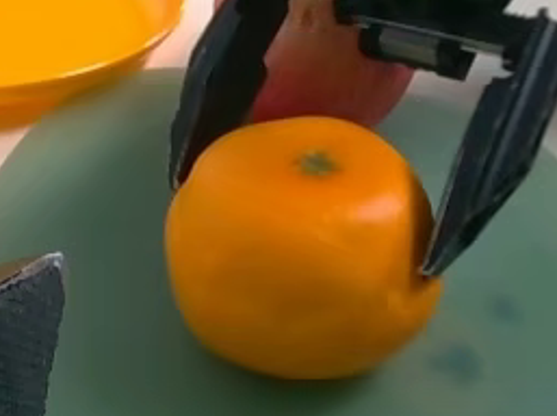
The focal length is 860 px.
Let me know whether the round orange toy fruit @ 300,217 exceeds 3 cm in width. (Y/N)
Y
